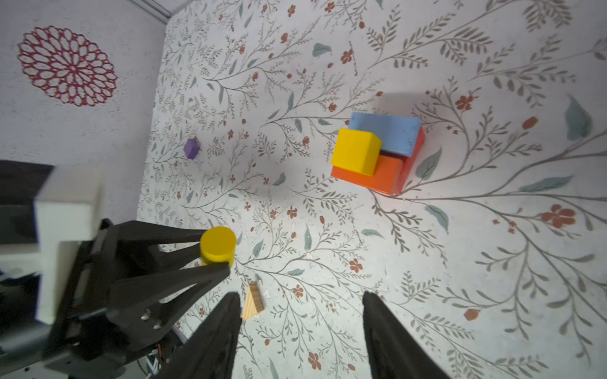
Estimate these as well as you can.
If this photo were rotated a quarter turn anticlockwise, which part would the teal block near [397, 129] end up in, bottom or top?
top
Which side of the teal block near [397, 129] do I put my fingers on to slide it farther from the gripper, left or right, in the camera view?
left
